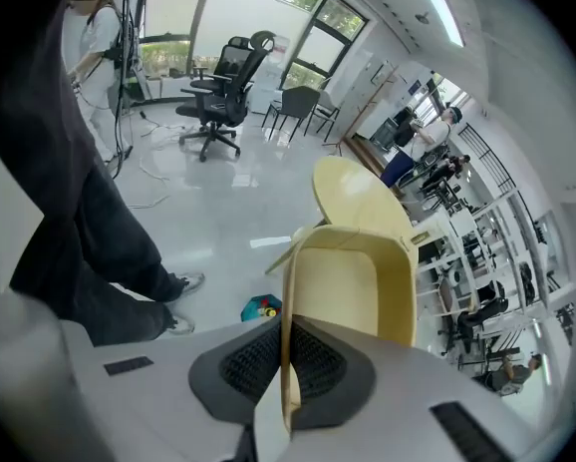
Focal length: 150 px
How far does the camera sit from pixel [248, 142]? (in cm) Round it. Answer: 171
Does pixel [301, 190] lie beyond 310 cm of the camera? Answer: no
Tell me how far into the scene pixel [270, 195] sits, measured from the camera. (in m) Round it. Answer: 1.38
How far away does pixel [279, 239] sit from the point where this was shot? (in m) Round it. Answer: 1.17
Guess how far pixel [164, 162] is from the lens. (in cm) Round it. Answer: 109
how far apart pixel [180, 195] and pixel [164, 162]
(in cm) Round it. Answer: 47
